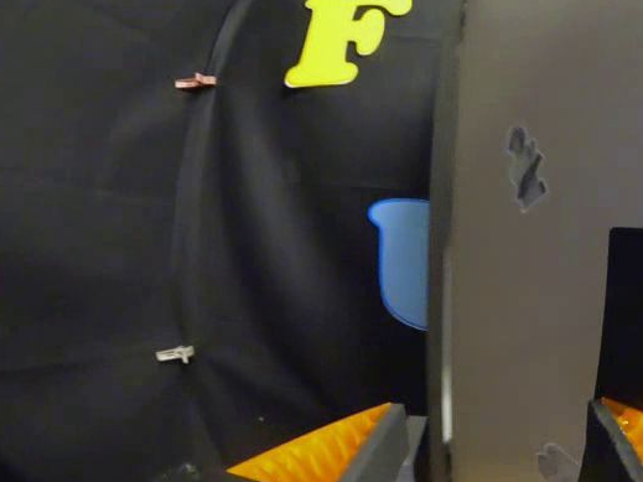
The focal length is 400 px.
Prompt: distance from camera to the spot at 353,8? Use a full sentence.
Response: The spot at 353,8 sits 35.5 inches from the camera.

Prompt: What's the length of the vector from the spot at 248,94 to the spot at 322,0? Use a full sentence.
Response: In the real scene, the spot at 248,94 and the spot at 322,0 are separated by 14.0 inches, point to point.

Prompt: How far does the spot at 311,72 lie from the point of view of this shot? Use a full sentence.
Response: The spot at 311,72 appears at a camera distance of 37.2 inches.

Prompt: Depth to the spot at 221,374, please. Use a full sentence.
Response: The camera sees the spot at 221,374 at a depth of 39.6 inches.

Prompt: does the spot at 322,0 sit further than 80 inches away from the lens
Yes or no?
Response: No.

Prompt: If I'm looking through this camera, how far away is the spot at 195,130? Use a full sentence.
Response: The spot at 195,130 sits 39.1 inches from the camera.

